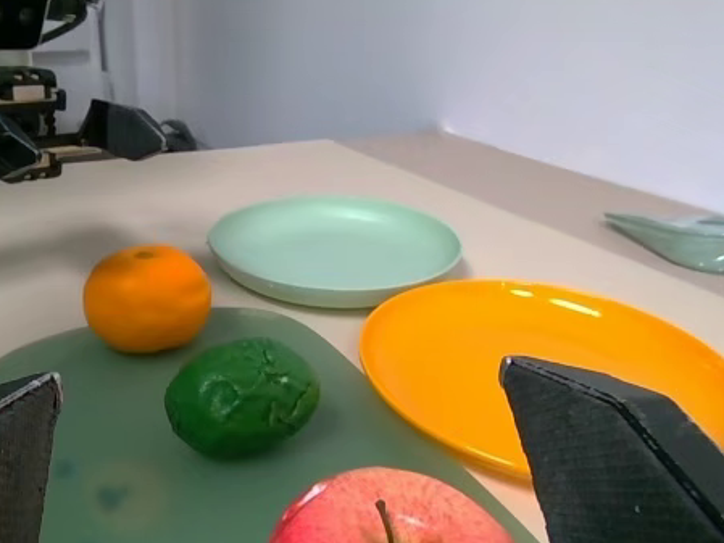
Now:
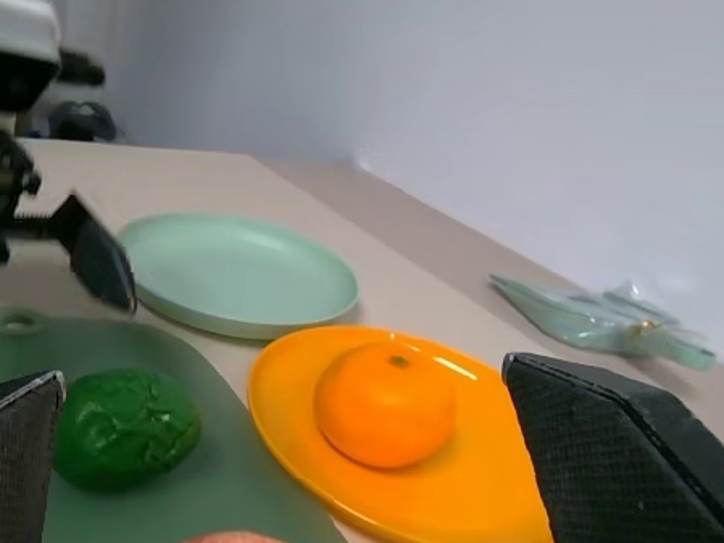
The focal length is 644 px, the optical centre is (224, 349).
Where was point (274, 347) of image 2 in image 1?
[381, 311]
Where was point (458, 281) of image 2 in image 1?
[568, 224]
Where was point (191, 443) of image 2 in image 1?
[312, 404]
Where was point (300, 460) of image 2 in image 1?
[423, 412]
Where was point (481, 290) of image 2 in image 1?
[595, 231]
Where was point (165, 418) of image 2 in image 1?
[283, 380]
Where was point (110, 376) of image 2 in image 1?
[225, 347]
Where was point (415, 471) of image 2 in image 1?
hidden
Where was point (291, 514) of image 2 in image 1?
[420, 464]
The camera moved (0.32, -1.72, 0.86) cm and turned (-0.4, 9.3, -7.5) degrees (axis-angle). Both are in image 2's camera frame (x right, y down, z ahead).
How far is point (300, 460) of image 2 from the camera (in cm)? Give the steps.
Match in image 1: (423, 412)
Lens distortion: small
Corrected for the turn = (423, 412) rotated by (0.4, -9.3, 7.5) degrees = (304, 423)
Shift in y = 423 − 460 = -37 px
Pixels from centre = 423 − 349 = 74 px
Depth = (focal length × move down − pixels from centre × move ahead) / shift = (644 × (-1.72) − 74 × 0.86) / (-37) = (-1107.68 − 63.64) / (-37) = -1171.32 / (-37) = 31.7 cm
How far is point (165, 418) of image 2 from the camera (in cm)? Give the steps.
Match in image 1: (283, 380)
Lens distortion: small
Corrected for the turn = (283, 380) rotated by (0.4, -9.3, 7.5) degrees = (174, 376)
Shift in y = 376 − 418 = -42 px
Pixels from centre = 376 − 349 = 27 px
Depth = (focal length × move down − pixels from centre × move ahead) / shift = (644 × (-1.72) − 27 × 0.86) / (-42) = (-1107.68 − 23.22) / (-42) = -1130.9 / (-42) = 26.9 cm
